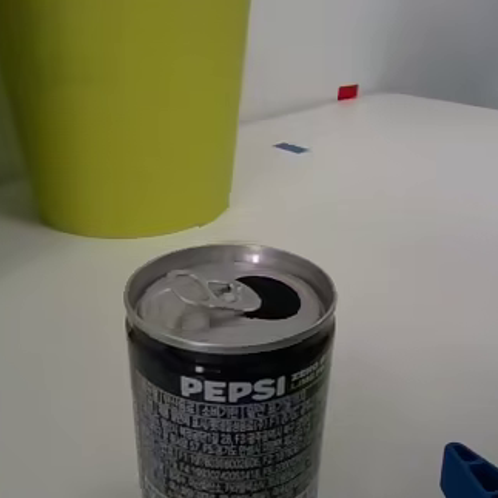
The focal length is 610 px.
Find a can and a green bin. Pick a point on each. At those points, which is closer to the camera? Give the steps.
Can: at (233, 455), depth: about 14.1 cm
Green bin: at (114, 37), depth: about 36.2 cm
Compare the depths: 14.1 < 36.2
Closer: can
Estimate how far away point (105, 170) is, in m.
0.408
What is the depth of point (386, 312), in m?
0.346
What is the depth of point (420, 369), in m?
0.298
